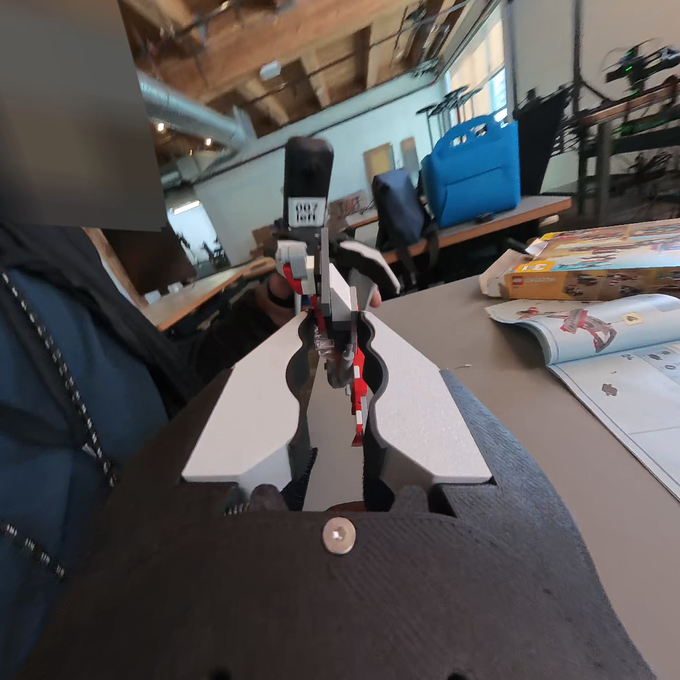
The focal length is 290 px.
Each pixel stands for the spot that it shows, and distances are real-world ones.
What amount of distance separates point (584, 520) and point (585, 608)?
0.200 meters

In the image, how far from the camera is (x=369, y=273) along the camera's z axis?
0.230 metres

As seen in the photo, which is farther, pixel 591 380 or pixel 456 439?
pixel 591 380

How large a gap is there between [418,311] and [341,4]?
16.320ft

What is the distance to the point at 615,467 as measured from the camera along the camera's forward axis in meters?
0.209

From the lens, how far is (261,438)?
72 millimetres

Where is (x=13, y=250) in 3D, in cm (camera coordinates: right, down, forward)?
(-26.4, -7.2, 23.0)

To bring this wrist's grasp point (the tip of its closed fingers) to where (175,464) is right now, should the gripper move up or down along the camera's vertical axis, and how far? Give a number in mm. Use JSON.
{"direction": "down", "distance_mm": 43}

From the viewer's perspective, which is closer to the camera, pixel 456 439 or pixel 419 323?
pixel 456 439

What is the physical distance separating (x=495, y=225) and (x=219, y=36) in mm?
4839

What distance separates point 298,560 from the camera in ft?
0.155

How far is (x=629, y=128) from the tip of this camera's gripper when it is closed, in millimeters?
2871

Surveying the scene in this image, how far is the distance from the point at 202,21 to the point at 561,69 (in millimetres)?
3864

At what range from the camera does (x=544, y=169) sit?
1116mm

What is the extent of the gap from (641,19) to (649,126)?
153.3 centimetres

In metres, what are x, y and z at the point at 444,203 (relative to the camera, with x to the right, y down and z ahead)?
(0.394, -0.516, 1.075)

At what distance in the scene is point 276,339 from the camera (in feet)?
0.361

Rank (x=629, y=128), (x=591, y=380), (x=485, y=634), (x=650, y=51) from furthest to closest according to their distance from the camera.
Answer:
(x=650, y=51) → (x=629, y=128) → (x=591, y=380) → (x=485, y=634)

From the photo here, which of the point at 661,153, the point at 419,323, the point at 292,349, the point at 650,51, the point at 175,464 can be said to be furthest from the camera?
the point at 650,51

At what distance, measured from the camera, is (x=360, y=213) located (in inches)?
158.37

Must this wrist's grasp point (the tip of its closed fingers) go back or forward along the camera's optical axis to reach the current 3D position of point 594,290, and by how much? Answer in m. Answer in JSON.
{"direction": "forward", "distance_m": 0.231}

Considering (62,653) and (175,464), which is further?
(175,464)

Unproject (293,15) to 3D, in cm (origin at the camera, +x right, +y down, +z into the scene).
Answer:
(-57.1, -401.3, 352.3)

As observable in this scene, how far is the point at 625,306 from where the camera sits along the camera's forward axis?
0.969ft

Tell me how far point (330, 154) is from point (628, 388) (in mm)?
345

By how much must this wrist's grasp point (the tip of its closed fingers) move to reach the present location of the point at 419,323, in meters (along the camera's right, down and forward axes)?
(0.140, -0.013, 0.344)

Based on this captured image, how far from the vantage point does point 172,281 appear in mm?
2104
